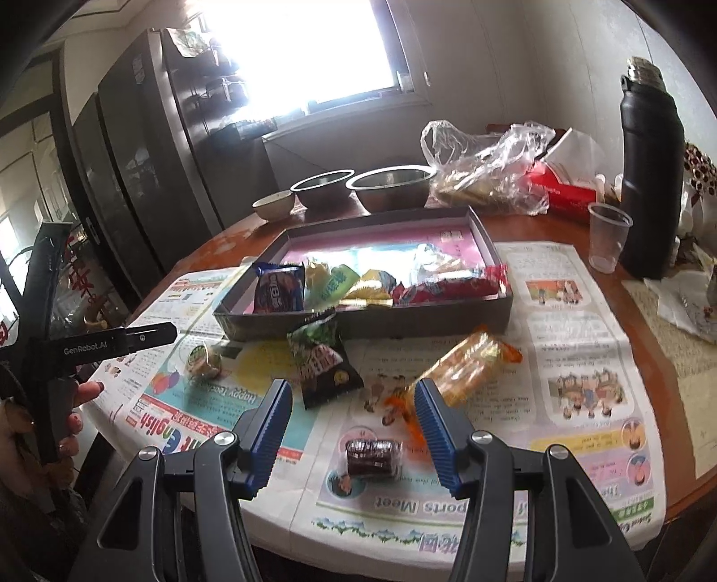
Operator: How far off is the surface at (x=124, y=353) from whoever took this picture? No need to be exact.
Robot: about 14 centimeters
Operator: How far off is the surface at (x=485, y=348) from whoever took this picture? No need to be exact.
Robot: about 18 centimeters
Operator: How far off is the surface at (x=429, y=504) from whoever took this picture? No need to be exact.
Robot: about 13 centimeters
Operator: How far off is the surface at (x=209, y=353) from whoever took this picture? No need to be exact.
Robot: about 26 centimeters
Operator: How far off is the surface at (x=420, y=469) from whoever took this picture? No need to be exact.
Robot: about 15 centimeters
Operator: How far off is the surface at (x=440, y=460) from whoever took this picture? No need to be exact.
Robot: about 8 centimeters
